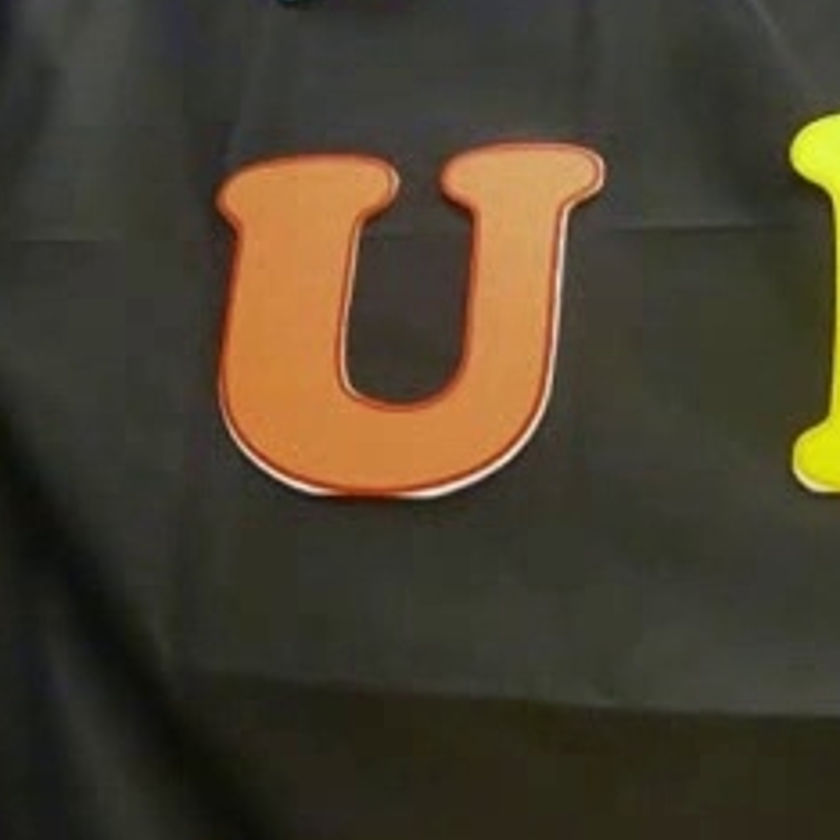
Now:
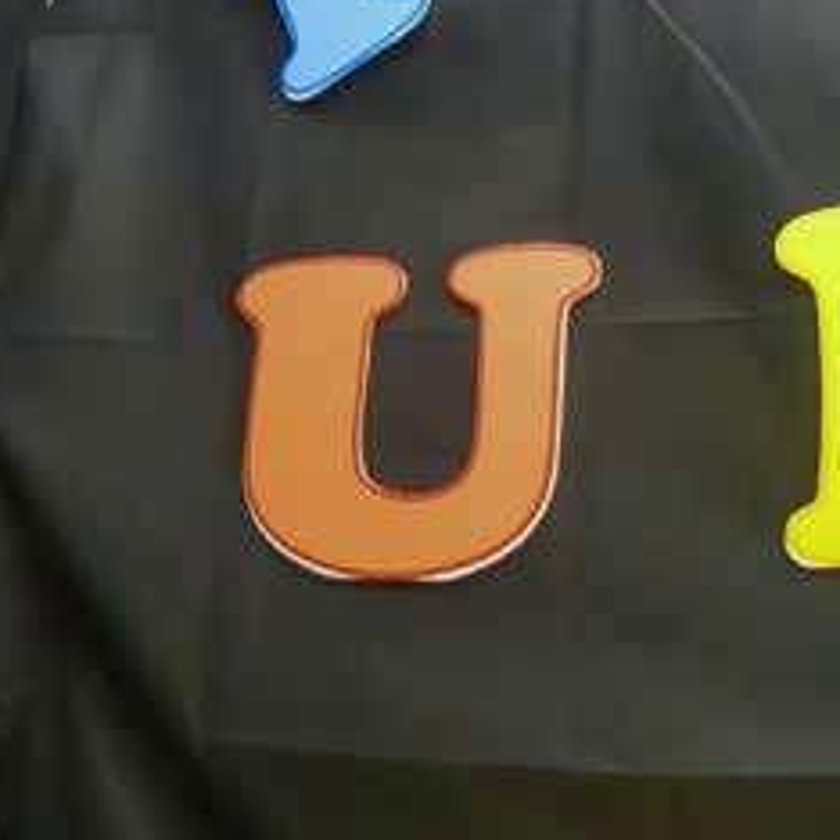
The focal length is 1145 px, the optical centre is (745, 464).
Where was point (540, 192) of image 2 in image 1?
[543, 91]
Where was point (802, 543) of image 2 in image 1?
[811, 465]
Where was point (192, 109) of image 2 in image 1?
[179, 8]
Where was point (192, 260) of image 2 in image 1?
[174, 161]
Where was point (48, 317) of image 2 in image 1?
[23, 223]
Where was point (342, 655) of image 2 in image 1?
[320, 576]
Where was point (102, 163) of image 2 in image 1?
[85, 64]
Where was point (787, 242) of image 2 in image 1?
[804, 147]
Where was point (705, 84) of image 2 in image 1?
out of view
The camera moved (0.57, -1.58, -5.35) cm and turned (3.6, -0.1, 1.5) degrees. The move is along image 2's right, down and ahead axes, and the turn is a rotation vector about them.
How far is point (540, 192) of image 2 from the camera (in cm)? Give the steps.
In image 1: (543, 91)
Lens distortion: too large to triangulate
Estimated depth: about 94.2 cm
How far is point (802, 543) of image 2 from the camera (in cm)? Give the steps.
In image 1: (811, 465)
Lens distortion: too large to triangulate
Estimated depth: about 86.9 cm
